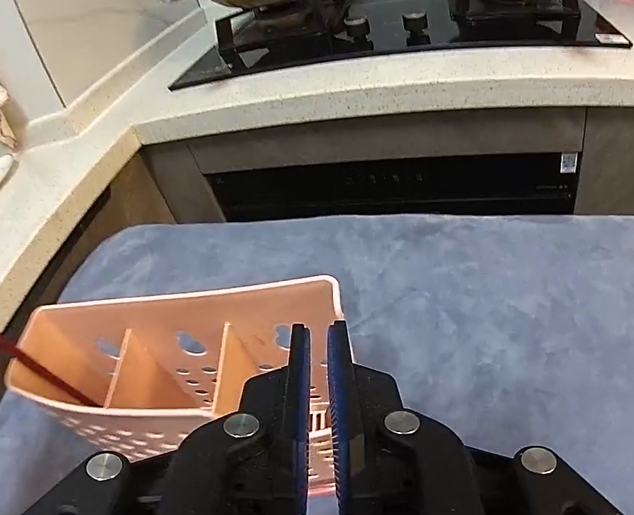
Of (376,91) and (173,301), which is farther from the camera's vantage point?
(376,91)

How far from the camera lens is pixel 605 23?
20.36 inches

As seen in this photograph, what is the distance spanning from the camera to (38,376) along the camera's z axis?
0.215 meters

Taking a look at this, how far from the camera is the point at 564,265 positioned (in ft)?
1.117

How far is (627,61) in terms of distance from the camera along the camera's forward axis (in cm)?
44.4

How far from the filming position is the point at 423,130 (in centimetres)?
56.3

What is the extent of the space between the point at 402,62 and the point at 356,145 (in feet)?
0.444

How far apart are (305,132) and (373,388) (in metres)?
0.553

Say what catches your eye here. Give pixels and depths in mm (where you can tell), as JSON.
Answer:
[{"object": "pink perforated plastic utensil holder", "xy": [172, 342], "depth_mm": 243}, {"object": "blue-grey plush cloth", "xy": [527, 321], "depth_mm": 316}, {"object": "black glass hob", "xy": [399, 37]}]

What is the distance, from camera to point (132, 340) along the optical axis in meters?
0.239

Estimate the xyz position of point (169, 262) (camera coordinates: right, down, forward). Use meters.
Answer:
(-0.162, 0.006, 0.465)

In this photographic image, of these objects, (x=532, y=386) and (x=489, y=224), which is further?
(x=489, y=224)

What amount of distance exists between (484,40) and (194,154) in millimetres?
487

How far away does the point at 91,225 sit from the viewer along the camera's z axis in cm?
57.9

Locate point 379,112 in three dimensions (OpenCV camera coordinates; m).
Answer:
(0.082, -0.188, 0.546)

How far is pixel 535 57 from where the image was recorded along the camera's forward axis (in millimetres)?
495

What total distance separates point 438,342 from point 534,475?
26.9 cm
